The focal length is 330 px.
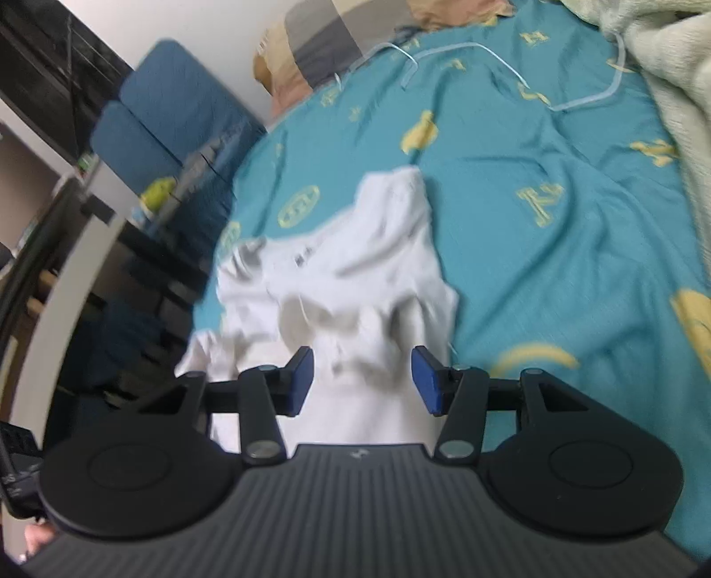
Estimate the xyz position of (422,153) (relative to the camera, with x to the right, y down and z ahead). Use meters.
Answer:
(0.073, -0.145, 0.368)

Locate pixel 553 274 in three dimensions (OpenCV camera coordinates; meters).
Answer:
(0.139, -0.002, 0.211)

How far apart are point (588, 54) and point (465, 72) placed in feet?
0.671

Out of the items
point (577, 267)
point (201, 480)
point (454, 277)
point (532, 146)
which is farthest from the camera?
point (532, 146)

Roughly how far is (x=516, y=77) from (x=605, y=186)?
0.249 meters

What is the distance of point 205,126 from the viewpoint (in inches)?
45.08

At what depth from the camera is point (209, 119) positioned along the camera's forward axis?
1.131 meters

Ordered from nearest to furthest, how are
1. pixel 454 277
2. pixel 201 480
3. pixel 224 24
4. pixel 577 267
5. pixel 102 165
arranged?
1. pixel 201 480
2. pixel 577 267
3. pixel 454 277
4. pixel 224 24
5. pixel 102 165

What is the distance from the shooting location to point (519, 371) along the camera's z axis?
175 mm

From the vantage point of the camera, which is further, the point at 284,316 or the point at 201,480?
the point at 284,316

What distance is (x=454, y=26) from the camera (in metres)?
0.574

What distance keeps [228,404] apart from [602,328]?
7.90 inches

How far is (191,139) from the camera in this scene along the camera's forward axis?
3.834 ft

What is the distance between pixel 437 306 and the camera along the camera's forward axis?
0.221m

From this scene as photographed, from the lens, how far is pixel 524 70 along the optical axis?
0.367 m

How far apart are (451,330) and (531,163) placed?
0.188m

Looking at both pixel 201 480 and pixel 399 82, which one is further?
pixel 399 82

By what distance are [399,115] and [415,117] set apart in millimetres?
34

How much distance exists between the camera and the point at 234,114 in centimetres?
114.7

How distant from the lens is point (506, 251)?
241 millimetres

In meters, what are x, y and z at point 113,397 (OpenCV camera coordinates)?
(-0.913, 0.447, 0.910)

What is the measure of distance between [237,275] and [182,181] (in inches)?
32.86

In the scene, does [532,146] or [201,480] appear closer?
[201,480]
